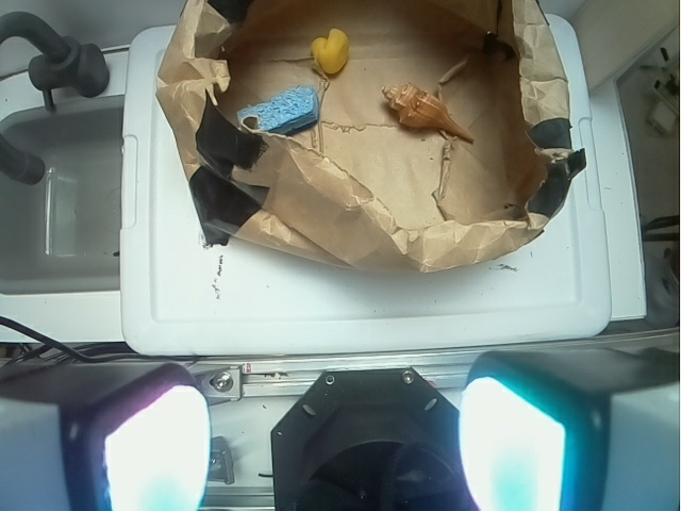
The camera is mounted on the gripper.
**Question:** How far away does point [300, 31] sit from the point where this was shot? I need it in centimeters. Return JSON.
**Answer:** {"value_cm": 28}

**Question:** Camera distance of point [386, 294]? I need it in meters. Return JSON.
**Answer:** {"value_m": 0.27}

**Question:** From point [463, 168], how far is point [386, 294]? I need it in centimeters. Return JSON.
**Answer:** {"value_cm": 12}

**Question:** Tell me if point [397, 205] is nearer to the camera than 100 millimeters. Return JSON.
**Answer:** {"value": false}

